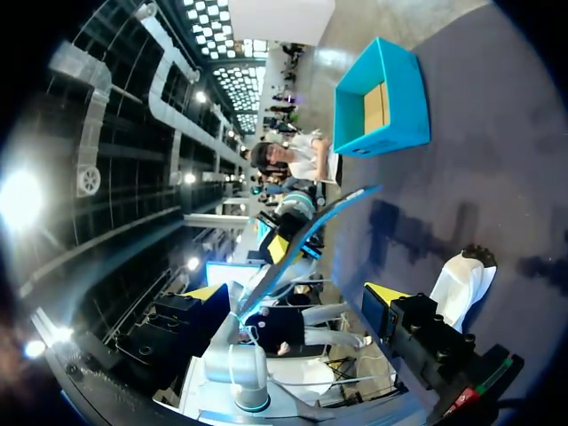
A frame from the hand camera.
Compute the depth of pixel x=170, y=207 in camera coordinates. 5.04 m
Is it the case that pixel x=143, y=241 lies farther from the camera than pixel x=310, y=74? No
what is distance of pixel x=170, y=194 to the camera 5.01 m
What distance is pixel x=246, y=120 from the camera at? 6.86 m
